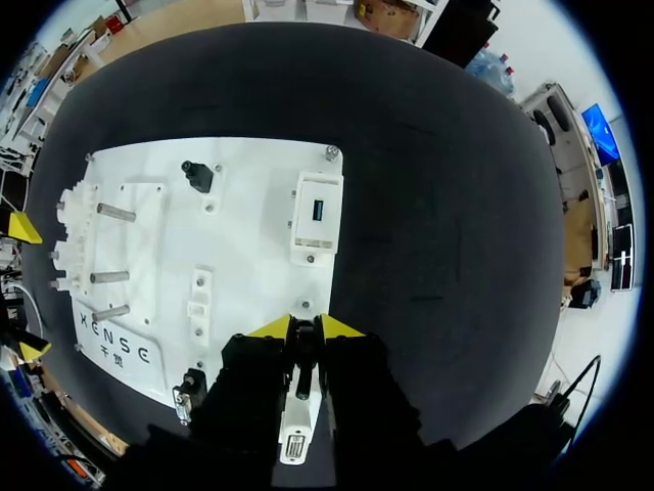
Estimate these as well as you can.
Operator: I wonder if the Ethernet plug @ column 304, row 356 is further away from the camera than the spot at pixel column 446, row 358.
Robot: No.
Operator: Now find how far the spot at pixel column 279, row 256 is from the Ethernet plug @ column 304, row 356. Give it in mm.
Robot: It comes to 69 millimetres.
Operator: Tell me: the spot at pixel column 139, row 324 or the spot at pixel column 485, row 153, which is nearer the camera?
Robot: The spot at pixel column 139, row 324 sits closer.
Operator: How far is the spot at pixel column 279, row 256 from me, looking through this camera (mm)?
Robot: About 141 millimetres.
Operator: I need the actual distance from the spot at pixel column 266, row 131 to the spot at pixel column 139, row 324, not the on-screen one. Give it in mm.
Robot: approx 199 millimetres
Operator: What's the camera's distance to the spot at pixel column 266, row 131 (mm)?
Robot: 156 millimetres or so.
